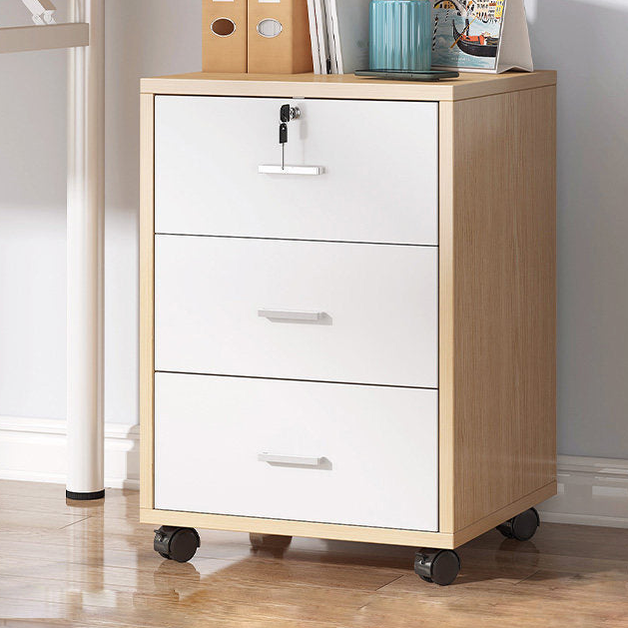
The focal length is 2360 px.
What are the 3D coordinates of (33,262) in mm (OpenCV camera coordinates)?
(-530, -98, 4471)

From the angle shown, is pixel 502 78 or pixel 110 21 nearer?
pixel 502 78

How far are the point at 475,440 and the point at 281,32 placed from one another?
2.26ft

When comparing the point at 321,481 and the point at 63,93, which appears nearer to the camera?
the point at 321,481

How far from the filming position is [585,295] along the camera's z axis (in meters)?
3.98

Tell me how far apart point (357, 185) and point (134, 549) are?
785 millimetres

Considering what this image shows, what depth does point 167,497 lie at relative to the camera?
3.59 metres

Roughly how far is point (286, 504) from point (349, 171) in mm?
516

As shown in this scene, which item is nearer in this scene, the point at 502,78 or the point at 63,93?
the point at 502,78

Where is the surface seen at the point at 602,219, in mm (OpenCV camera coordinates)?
(482, -158, 3942)

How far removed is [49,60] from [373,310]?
1.26 metres

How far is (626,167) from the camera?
391 centimetres

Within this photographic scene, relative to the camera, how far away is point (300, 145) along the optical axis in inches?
132

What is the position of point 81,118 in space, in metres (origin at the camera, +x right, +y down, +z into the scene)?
(-0.40, -0.34, 4.09)

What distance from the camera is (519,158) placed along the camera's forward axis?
3.63 metres

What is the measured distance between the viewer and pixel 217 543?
12.5ft

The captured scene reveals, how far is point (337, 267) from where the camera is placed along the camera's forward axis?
337 cm

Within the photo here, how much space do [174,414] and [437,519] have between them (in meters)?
0.45

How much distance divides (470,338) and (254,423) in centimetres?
35

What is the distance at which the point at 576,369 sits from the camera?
4017mm

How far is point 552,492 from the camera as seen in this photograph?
3.93 meters
